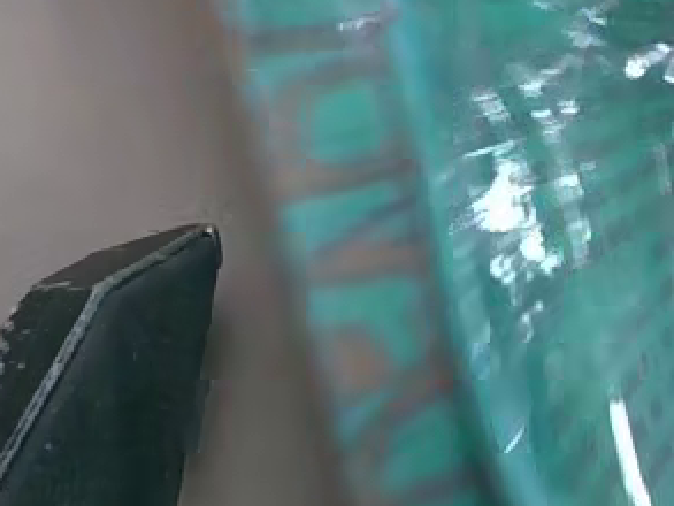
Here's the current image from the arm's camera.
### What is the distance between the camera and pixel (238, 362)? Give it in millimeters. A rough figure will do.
Approximately 104 mm.

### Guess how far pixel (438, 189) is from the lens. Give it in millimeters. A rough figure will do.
The camera is 91 mm from pixel (438, 189).

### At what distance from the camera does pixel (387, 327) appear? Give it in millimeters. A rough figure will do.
The camera is 88 mm from pixel (387, 327).

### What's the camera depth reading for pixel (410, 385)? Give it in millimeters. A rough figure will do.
88 mm or so.

